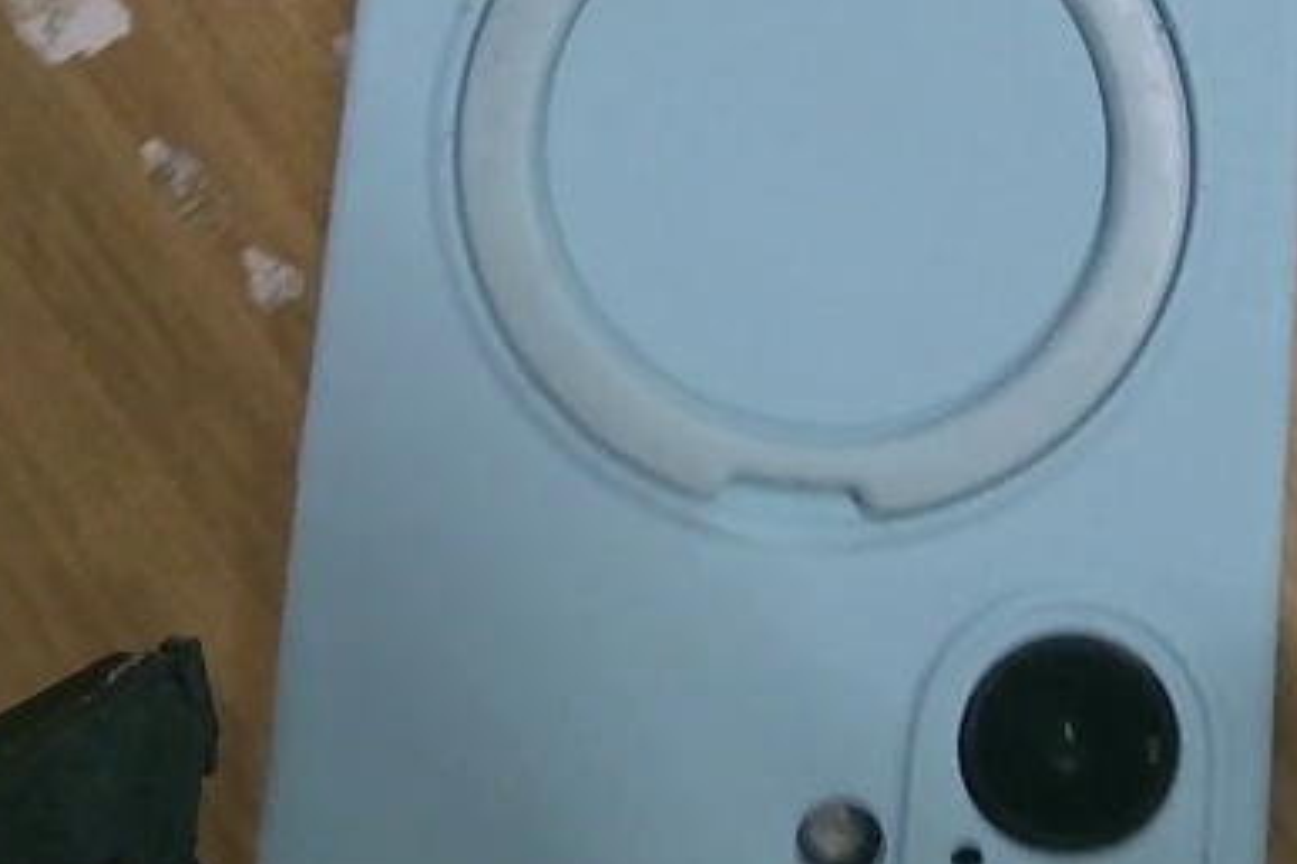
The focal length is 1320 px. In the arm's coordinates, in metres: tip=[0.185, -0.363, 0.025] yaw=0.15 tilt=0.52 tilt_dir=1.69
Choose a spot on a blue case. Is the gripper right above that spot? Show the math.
Blue case: at (804, 337)
Spot straight below the gripper: (821, 718)
Offset right in the picture ≈ -0.001 m
Offset up in the picture ≈ 0.027 m
Picture right, in the arm's axes = (cos(yaw), sin(yaw)) = (cos(0.15), sin(0.15)) = (0.989, 0.149)
Picture up, in the arm's axes = (-sin(yaw), cos(yaw)) = (-0.149, 0.989)
Move = offset right · picture right + offset up · picture up = -0.001 · (0.989, 0.149) + 0.027 · (-0.149, 0.989) = (-0.005, 0.027) m
New position = tip + move = (0.185, -0.363) + (-0.005, 0.027) = (0.180, -0.336) m
Length of the move = √((-0.005)² + 0.027²) = 0.027 m
Lined up (within 0.02 m)? 0.027 ≥ 0.02, so no
